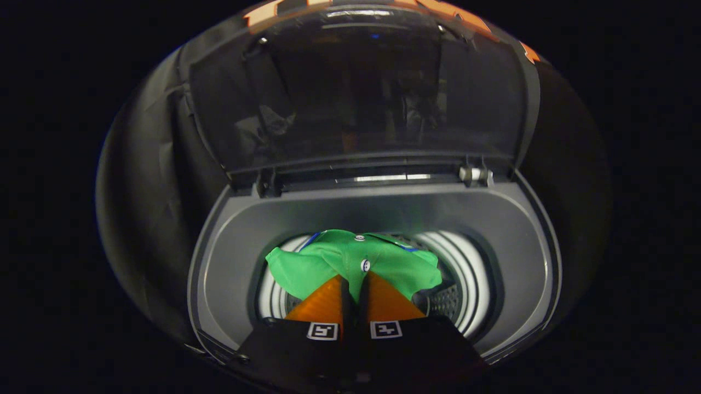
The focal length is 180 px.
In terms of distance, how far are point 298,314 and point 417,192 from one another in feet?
0.441

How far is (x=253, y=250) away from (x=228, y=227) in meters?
0.043

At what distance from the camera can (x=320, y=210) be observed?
0.159 meters

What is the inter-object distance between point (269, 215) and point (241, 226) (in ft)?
0.107

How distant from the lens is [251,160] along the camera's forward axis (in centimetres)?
15.4

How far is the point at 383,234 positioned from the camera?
178mm

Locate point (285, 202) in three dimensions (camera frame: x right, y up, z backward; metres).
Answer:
(-0.065, -0.003, -0.153)

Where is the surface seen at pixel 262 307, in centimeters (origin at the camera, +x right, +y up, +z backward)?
(-10.5, -13.9, -14.0)

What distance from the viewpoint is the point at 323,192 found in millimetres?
153

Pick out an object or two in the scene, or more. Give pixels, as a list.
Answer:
- green garment (328, 260)

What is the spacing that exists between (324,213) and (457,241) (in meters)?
0.145

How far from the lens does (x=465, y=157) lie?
0.461ft

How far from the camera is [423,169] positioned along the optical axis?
0.500ft

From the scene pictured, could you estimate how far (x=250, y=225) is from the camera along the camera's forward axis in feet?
0.501

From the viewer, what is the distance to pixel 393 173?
15.8 centimetres

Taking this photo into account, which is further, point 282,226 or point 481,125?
point 282,226
